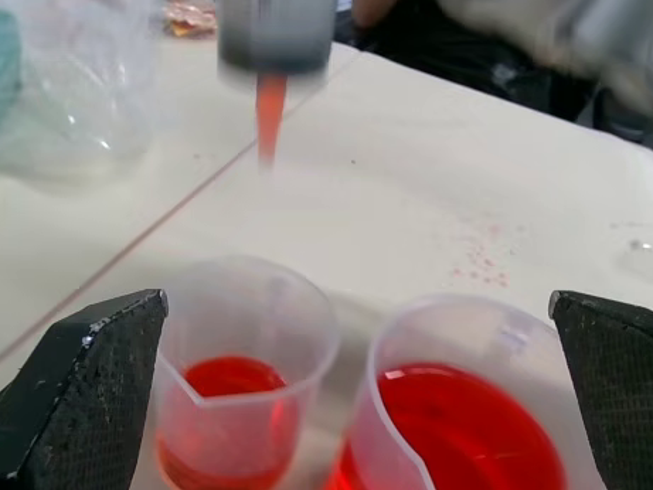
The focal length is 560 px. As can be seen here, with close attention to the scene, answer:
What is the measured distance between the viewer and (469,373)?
0.785 feet

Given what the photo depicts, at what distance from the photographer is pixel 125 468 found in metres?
0.08

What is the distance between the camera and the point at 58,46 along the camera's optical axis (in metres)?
0.44

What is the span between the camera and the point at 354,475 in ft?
0.64

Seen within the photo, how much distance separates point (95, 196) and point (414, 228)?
0.771 ft

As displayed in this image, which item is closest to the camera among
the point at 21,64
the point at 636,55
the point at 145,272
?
the point at 636,55

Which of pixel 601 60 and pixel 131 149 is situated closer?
pixel 601 60

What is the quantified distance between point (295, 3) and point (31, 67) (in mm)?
347

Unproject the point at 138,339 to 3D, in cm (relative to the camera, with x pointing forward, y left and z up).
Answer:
(8.5, 2.9, -1.5)

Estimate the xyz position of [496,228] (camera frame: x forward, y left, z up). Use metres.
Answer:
(0.466, -0.138, 0.013)

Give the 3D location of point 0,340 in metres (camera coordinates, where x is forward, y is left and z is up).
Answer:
(0.278, 0.167, -0.049)

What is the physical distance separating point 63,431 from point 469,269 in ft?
1.23

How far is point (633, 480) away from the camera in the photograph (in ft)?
0.25

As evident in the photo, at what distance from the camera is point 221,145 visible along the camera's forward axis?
1.546 ft

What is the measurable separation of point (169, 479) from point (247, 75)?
0.570ft

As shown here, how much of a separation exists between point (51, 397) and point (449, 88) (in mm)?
709

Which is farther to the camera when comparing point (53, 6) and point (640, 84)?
point (53, 6)

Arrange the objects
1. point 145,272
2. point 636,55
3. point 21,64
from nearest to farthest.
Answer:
point 636,55 → point 145,272 → point 21,64

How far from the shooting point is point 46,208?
0.36 metres

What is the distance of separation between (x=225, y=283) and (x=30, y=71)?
30.7 centimetres

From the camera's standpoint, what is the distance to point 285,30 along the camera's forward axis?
0.18 metres

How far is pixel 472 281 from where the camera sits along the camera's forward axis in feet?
1.32

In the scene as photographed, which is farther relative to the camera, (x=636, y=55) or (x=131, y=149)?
(x=131, y=149)
